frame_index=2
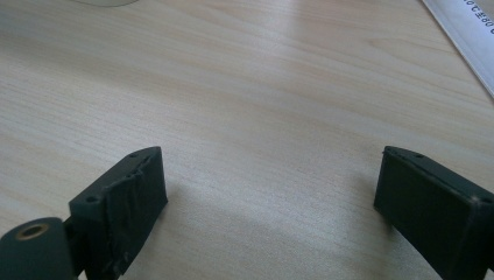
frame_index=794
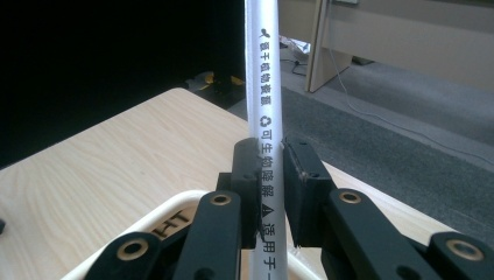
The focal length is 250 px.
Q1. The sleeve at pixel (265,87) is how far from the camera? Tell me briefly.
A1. About 10.7 centimetres.

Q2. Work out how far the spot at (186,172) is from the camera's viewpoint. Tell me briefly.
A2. Around 39.8 centimetres.

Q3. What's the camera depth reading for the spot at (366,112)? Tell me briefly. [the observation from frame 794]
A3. 153.3 centimetres.

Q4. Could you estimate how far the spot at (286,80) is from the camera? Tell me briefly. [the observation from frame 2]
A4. Estimated at 13.2 centimetres.

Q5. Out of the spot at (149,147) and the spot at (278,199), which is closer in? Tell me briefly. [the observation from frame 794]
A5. The closer one is the spot at (278,199).

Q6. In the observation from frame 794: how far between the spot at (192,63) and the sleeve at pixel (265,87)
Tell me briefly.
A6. That's roughly 126.9 centimetres.

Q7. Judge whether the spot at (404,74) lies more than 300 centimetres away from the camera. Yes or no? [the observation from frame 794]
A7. No.

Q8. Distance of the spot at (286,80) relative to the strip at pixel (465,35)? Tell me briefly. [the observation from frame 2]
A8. They're about 10.3 centimetres apart.

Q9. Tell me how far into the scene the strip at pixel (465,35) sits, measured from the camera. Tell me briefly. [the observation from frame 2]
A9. Estimated at 13.8 centimetres.

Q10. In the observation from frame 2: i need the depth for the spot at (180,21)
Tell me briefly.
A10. That's 15.4 centimetres.

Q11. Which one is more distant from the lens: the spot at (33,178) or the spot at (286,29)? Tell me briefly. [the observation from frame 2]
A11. That's the spot at (286,29).

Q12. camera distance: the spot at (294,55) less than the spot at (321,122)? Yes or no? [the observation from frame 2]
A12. No.

